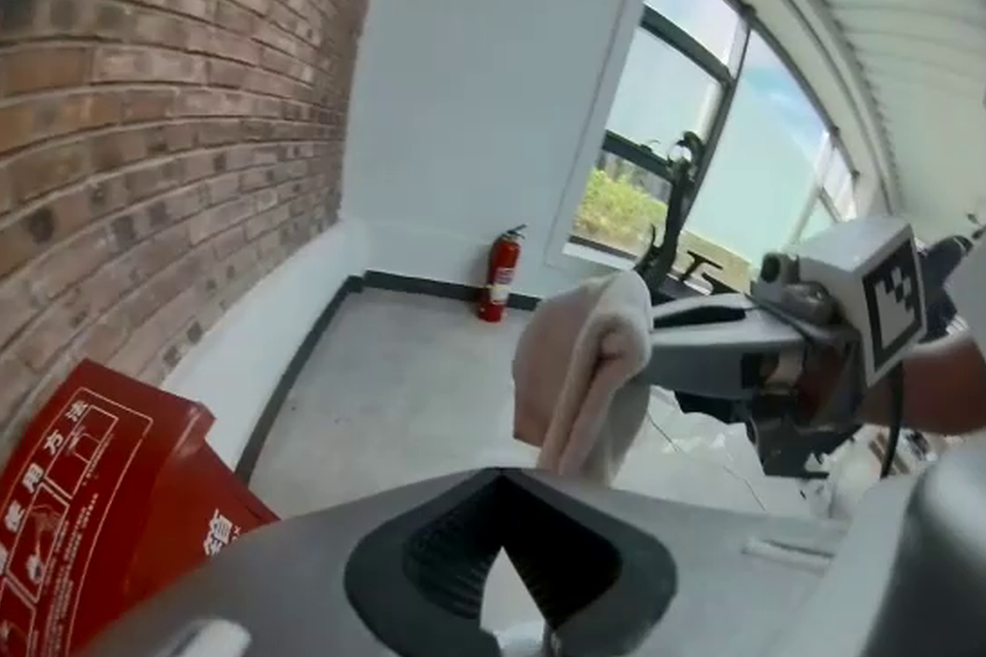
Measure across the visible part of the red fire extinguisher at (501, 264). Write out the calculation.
Physical size ≈ 46.6 cm
Edges: (486, 321), (511, 229)
Size in pixels = √((511 − 486)² + (321 − 229)²) = 95 px
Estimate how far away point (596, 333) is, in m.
0.119
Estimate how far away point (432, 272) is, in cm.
137.7
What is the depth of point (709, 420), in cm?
118.0
